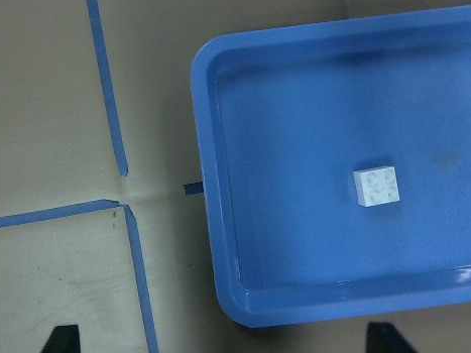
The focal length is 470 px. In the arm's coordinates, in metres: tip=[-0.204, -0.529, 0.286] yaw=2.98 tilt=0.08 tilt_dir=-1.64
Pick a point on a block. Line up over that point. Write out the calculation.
Block: at (375, 184)
Spot straight below the gripper: (205, 215)
Offset right in the image ≈ 0.157 m
Offset up in the image ≈ 0.027 m
Image right, in the arm's axes = (cos(yaw), sin(yaw)) = (cos(2.98), sin(2.98)) = (-0.987, 0.161)
Image up, in the arm's axes = (-sin(yaw), cos(yaw)) = (-0.161, -0.987)
Move = offset right * image right + offset up * image up = 0.157 * (-0.987, 0.161) + 0.027 * (-0.161, -0.987) = (-0.159, -0.001) m
Target = tip + move = (-0.204, -0.529) + (-0.159, -0.001) = (-0.363, -0.530) m
Length of the move = sqrt((-0.159)^2 + (-0.001)^2) = 0.159 m
Lined up before the move (within 0.02 m)? 0.159 >= 0.02, so no
